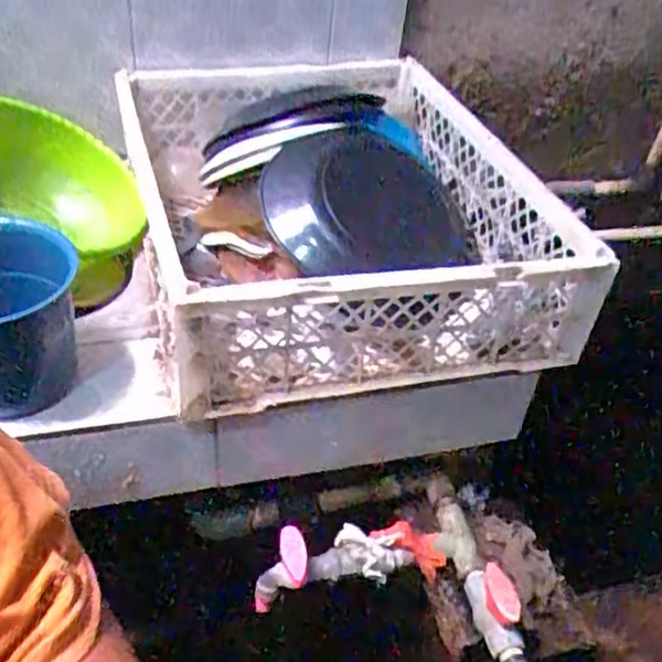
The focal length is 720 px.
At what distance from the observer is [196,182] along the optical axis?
0.868 metres

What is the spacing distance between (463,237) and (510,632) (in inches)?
17.03

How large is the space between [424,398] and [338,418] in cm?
8.5

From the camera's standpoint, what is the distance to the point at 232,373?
0.625 meters

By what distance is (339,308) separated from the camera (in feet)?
1.978

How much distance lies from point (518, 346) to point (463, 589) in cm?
24.2

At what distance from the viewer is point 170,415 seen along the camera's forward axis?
24.61 inches

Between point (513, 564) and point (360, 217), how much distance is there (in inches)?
16.97

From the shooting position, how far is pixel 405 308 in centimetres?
61.6

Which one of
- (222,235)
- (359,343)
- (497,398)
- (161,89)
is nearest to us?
(359,343)

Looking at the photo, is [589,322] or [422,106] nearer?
[589,322]

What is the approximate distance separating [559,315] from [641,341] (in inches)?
4.47

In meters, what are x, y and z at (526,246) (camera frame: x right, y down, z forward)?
(0.209, -0.090, 0.766)

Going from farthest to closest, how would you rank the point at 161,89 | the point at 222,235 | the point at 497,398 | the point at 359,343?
1. the point at 161,89
2. the point at 222,235
3. the point at 497,398
4. the point at 359,343

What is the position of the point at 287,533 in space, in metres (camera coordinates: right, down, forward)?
(-0.042, 0.195, 0.694)

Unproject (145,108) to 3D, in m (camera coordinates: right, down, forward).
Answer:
(-0.226, -0.271, 0.890)

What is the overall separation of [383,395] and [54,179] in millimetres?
499

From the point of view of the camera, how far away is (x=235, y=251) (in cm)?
77.7

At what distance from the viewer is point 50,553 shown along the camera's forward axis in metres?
0.304

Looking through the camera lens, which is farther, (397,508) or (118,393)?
(397,508)

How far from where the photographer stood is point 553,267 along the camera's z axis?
0.606 meters

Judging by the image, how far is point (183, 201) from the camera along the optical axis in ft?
2.906
